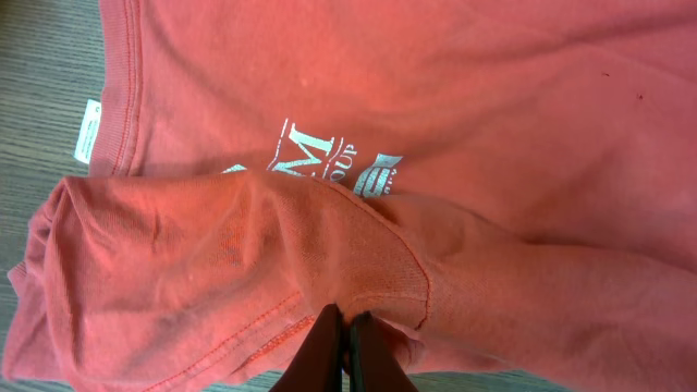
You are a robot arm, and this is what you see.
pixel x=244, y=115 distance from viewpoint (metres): 0.183
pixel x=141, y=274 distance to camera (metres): 0.179
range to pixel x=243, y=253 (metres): 0.169
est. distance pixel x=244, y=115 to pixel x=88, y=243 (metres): 0.101
